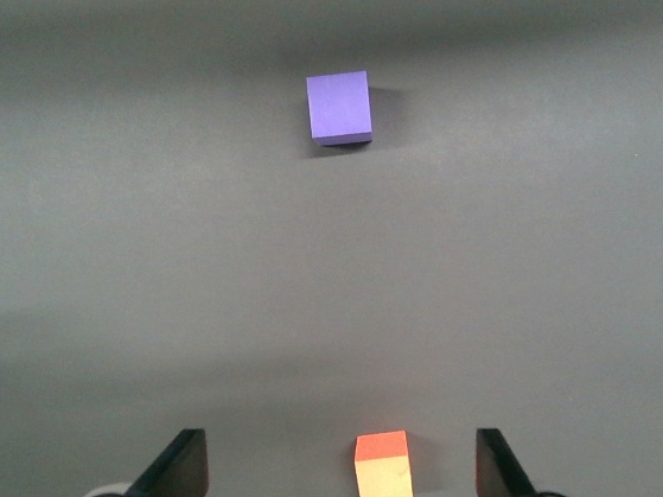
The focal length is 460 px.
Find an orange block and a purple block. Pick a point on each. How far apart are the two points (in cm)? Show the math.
Orange block: at (381, 456), depth ~ 51.7 cm
Purple block: at (339, 96), depth ~ 45.4 cm
Offset in the image plane ~ 38.3 cm
Depth offset = 51.7 - 45.4 = 6.3 cm
Total distance = sqrt(offset in the image plane**2 + depth offset**2) = sqrt(38.3**2 + 6.3**2) = 38.8 cm
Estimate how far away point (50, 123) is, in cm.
53.0
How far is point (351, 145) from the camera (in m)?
0.52
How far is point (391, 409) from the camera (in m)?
0.56
